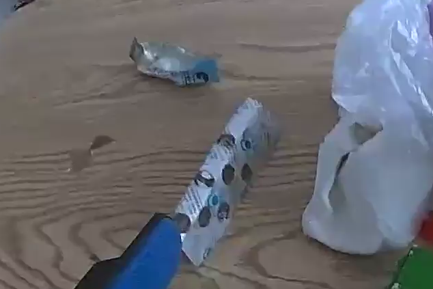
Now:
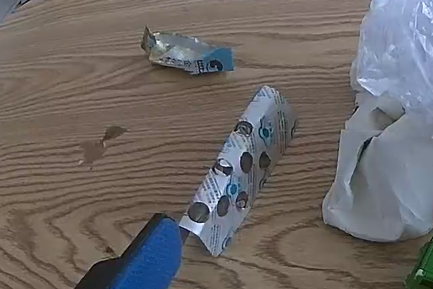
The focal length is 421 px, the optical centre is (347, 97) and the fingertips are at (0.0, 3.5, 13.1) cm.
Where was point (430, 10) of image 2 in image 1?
[405, 28]
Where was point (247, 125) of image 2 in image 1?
[230, 137]
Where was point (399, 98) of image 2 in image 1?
[375, 114]
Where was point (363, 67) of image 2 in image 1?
[339, 83]
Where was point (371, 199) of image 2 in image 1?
[349, 212]
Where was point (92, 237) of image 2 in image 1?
[79, 244]
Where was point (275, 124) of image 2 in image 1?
[258, 136]
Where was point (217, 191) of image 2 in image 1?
[198, 202]
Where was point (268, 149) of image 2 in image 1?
[249, 162]
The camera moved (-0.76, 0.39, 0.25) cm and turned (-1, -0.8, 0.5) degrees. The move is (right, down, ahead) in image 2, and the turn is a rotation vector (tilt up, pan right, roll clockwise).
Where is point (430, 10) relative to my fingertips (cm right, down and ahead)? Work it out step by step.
In image 1: (405, 28)
Lens distortion: too large to triangulate
Depth by eye ≈ 17.0 cm
Right of the camera = (x − centre x) × depth / focal length = (430 − 347) × 17.0 / 421 = 3.4 cm
Down from the camera = (y − centre y) × depth / focal length = (10 − 97) × 17.0 / 421 = -3.5 cm
Offset = (right, down, depth) − fingertips = (3.4, -3.5, 17.0) − (0.0, 3.5, 13.1) = (3.4, -7.0, 3.9) cm
Between the fingers? no
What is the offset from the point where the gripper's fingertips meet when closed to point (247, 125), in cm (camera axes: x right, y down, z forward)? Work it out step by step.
In image 1: (230, 137)
Lens distortion: too large to triangulate
Depth by eye ≈ 24.2 cm
Right of the camera ≈ -5.9 cm
Down from the camera ≈ 1.6 cm
Offset = (right, down, depth) − fingertips = (-5.9, 1.6, 24.2) − (0.0, 3.5, 13.1) = (-5.9, -1.9, 11.1) cm
Between the fingers? no
